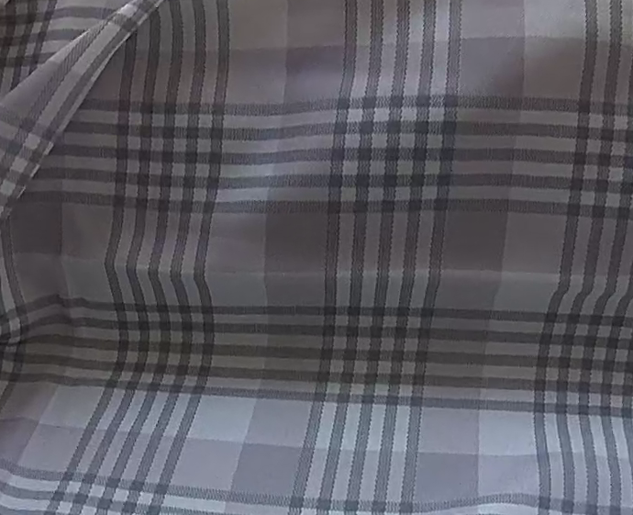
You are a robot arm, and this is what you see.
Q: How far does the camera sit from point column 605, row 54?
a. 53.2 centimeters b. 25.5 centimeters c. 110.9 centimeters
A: b.
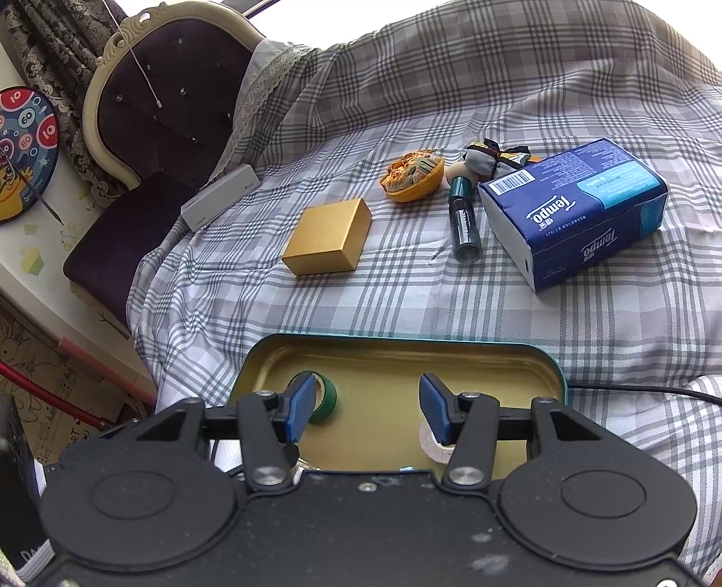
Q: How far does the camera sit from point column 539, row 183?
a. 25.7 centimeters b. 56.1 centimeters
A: a.
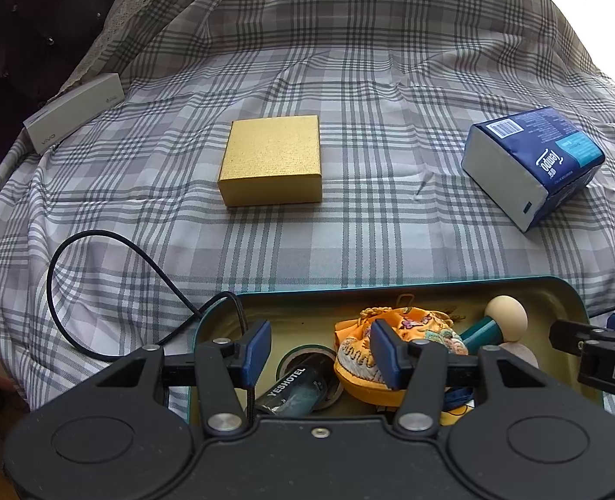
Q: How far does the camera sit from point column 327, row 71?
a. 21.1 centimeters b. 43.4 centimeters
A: b.
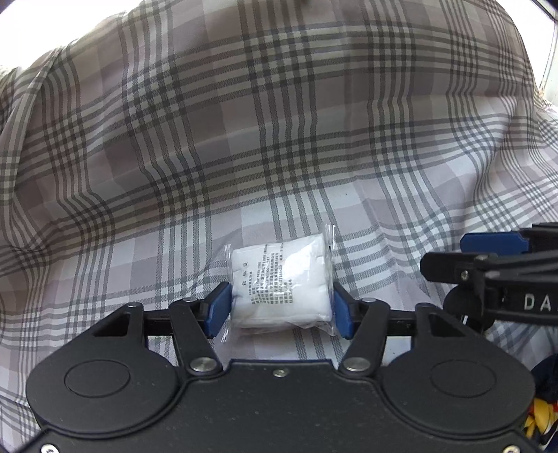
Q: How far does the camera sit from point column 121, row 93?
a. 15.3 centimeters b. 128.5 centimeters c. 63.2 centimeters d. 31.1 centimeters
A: a.
